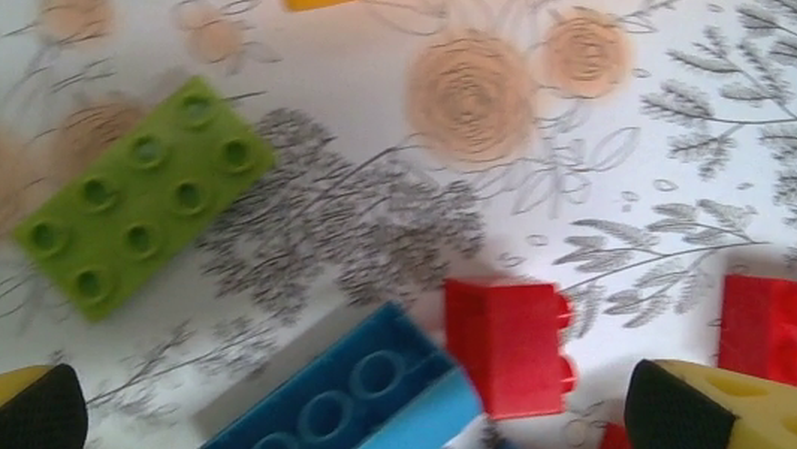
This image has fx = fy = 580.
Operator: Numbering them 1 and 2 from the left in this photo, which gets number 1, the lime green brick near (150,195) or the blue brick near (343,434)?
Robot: The lime green brick
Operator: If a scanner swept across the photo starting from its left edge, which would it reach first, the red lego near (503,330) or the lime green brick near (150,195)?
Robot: The lime green brick
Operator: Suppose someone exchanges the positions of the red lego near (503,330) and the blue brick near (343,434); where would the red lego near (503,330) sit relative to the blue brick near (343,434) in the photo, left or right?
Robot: Left
